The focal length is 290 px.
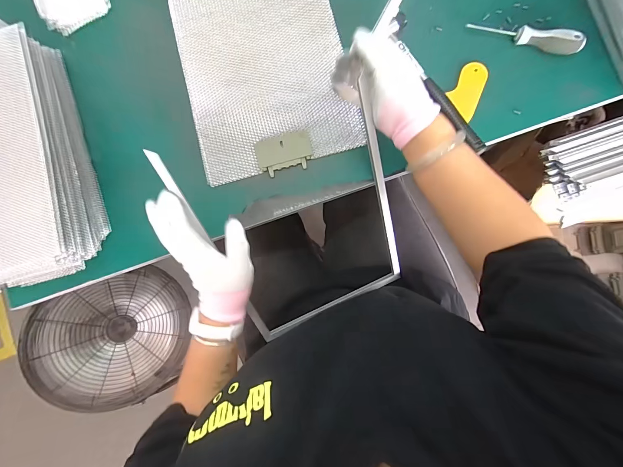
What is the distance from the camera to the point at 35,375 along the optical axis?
32.02 inches

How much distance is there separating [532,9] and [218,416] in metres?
0.666

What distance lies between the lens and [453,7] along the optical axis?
455 millimetres

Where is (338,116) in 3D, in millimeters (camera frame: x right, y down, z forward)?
(41, -180, 449)

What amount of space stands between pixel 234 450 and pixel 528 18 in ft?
2.137

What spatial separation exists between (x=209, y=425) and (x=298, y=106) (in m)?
0.423

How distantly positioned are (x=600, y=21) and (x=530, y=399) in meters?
0.513

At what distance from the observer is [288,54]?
46.4 cm

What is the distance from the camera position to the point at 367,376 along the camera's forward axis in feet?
0.871

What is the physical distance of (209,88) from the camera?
463mm

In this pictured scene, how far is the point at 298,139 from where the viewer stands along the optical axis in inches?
17.70

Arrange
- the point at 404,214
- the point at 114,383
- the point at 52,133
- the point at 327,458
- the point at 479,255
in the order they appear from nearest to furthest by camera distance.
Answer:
1. the point at 327,458
2. the point at 479,255
3. the point at 52,133
4. the point at 404,214
5. the point at 114,383

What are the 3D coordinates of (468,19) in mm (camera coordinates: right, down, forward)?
(241, -329, 449)

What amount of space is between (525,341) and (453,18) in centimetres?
47.3

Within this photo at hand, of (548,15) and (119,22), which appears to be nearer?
(548,15)

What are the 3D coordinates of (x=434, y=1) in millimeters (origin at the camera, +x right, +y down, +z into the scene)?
(192, -362, 458)

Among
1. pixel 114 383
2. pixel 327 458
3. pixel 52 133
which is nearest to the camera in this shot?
pixel 327 458

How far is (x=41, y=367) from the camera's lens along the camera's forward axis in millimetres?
813

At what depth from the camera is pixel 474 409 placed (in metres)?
0.211

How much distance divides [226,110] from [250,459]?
1.464ft

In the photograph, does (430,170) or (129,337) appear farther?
(129,337)

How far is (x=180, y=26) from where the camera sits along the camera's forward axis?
0.468 metres

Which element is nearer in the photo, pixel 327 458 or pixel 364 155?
pixel 327 458
